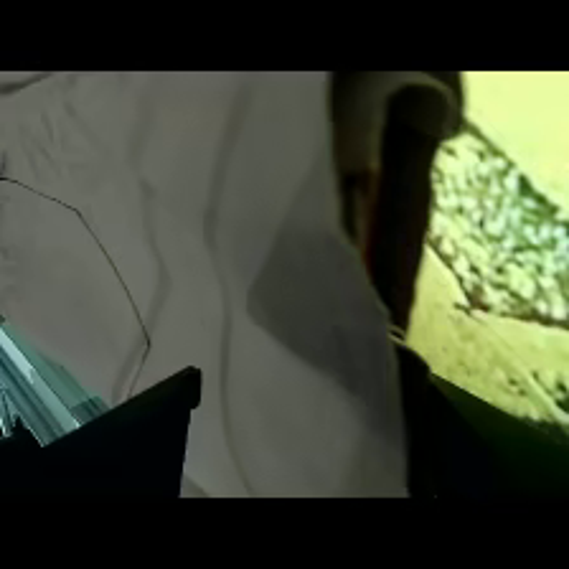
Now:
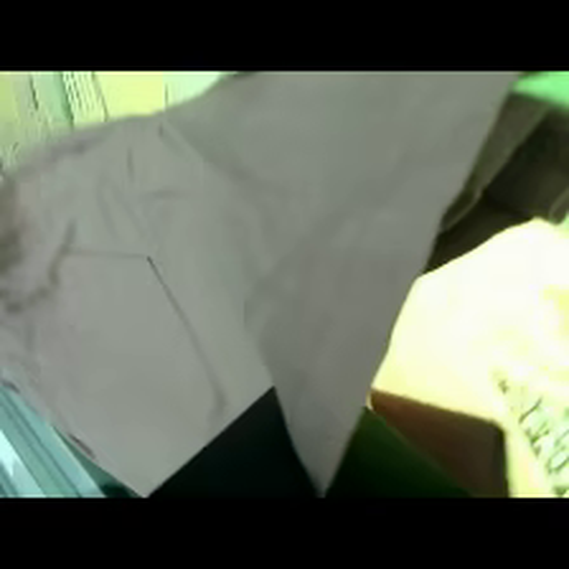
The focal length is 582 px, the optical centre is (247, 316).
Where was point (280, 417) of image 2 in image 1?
on the gripper
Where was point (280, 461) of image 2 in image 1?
on the gripper
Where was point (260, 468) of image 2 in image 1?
on the gripper
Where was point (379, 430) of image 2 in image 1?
on the gripper
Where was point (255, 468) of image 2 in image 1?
on the gripper
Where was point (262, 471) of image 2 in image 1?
on the gripper
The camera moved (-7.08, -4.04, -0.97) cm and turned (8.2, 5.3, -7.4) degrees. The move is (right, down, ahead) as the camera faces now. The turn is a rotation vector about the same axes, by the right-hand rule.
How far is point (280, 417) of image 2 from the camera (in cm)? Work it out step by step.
In image 1: it moves with the camera, so can't triangulate
Depth by eye ≈ 13.0 cm
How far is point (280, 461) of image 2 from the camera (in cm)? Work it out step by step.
In image 1: it moves with the camera, so can't triangulate
Depth by eye ≈ 11.1 cm
